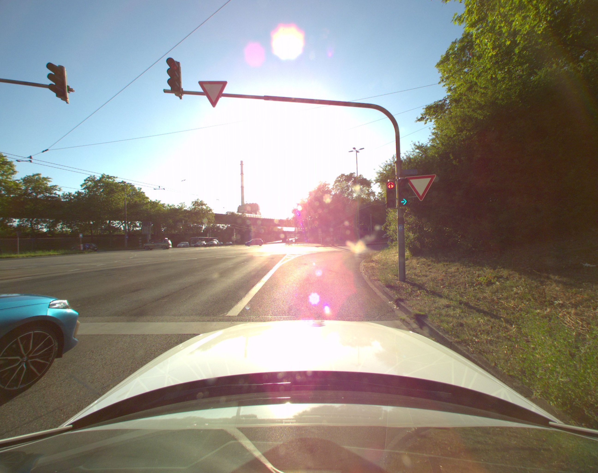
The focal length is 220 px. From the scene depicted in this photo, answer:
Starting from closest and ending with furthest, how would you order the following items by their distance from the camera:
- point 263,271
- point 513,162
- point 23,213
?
point 513,162 < point 263,271 < point 23,213

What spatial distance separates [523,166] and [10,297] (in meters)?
10.4

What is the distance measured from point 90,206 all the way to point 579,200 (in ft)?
252

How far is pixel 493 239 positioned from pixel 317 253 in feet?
46.9

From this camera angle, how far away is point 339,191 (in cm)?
7362

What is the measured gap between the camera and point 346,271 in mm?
9699

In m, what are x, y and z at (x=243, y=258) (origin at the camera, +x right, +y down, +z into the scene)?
(-4.60, 1.73, 17.13)

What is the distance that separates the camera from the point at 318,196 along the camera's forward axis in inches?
3064

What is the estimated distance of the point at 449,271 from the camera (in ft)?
22.0

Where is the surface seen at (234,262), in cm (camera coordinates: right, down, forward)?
(-429, 169, 1388)

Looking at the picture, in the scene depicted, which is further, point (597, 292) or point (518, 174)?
point (518, 174)

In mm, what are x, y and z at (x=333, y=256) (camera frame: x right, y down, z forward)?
(2217, 1576, 16634)

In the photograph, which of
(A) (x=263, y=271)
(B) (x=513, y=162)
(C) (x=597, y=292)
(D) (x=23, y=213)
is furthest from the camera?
(D) (x=23, y=213)

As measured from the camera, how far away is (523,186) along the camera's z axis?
6763mm

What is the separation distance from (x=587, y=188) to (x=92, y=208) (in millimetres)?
76221

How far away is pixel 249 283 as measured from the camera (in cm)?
747

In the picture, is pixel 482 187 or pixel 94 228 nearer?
pixel 482 187

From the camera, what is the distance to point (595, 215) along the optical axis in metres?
5.68

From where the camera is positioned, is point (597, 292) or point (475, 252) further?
point (475, 252)

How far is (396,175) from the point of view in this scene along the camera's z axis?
6.89 meters

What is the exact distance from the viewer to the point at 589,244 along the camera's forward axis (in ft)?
15.8

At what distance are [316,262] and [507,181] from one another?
894 centimetres

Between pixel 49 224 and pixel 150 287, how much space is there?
67745mm
